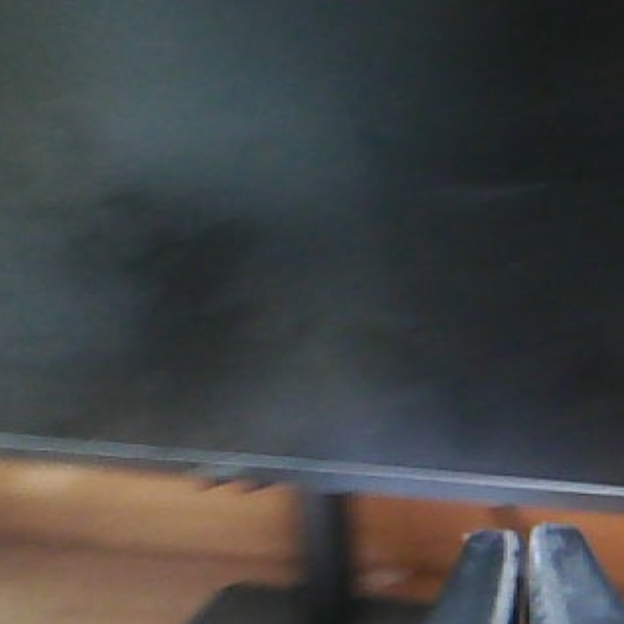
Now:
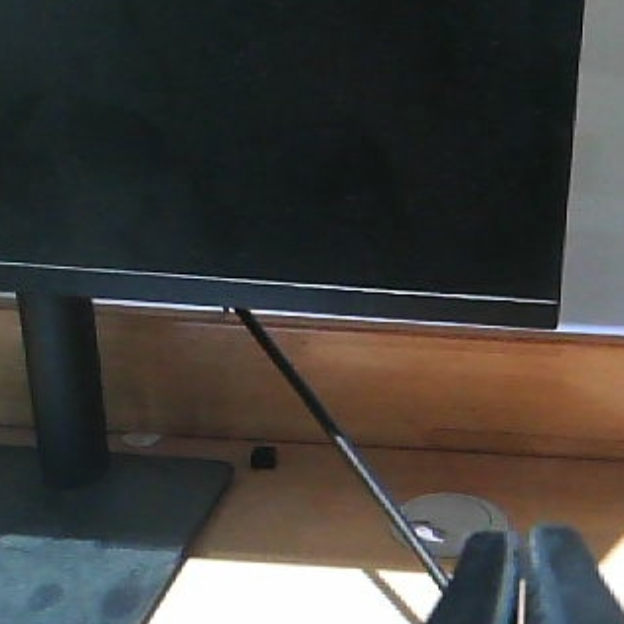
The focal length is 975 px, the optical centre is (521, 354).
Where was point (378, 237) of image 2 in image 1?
[617, 439]
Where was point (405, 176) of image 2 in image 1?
out of view
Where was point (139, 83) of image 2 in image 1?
[399, 305]
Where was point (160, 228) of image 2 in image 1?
[415, 429]
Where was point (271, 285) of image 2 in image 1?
[519, 487]
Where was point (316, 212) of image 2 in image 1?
[559, 416]
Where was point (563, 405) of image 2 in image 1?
out of view
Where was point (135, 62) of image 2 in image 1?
[395, 286]
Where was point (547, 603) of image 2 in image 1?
on the gripper
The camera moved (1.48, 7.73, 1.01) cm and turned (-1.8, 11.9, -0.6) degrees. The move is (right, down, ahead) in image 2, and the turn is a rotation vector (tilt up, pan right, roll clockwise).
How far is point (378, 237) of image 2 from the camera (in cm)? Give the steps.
Same point in image 1: (617, 439)
Lens distortion: small
Without the rotation = (617, 439) rotated by (1.8, -11.9, 0.6) degrees = (413, 408)
Shift in y = 408 − 237 = 171 px
Pixels from centre = 408 − 354 = 54 px
Depth = (focal length × move down − pixels from centre × move ahead) / shift = (975 × 7.73 − 54 × 1.01) / 171 = (7536.75 − 54.54) / 171 = 7482.21 / 171 = 43.8 cm
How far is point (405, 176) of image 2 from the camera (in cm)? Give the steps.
Same point in image 1: out of view, so can't triangulate
Depth ≈ 42.6 cm
